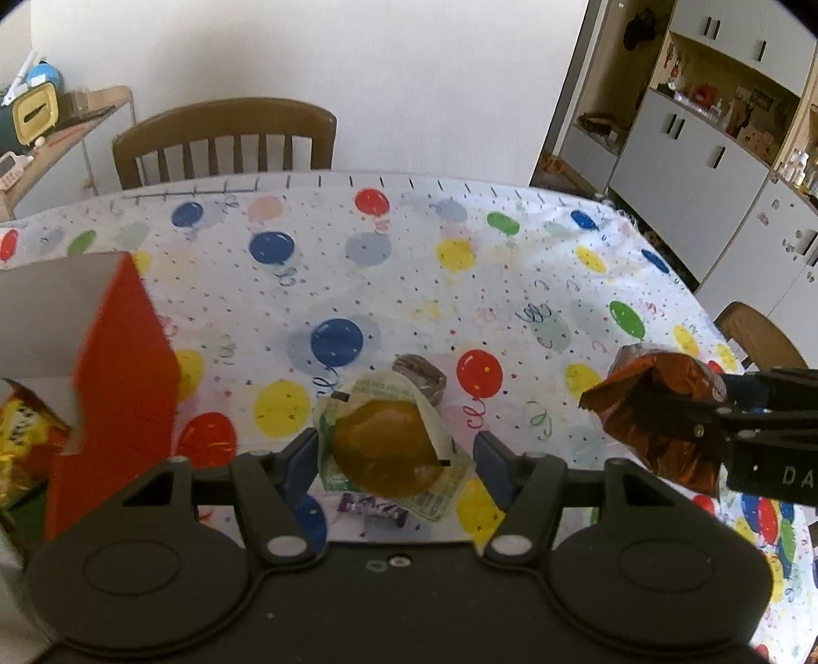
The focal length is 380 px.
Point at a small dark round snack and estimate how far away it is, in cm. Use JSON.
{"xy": [423, 371], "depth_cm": 23.1}
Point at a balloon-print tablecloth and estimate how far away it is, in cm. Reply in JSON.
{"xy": [460, 286], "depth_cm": 33.2}
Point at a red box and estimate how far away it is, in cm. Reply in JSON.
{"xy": [117, 388], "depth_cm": 14.0}
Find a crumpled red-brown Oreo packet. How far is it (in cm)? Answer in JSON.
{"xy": [676, 373], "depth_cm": 13.6}
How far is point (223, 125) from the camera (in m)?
0.566
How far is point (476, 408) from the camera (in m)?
0.255
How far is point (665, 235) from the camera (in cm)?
175.6
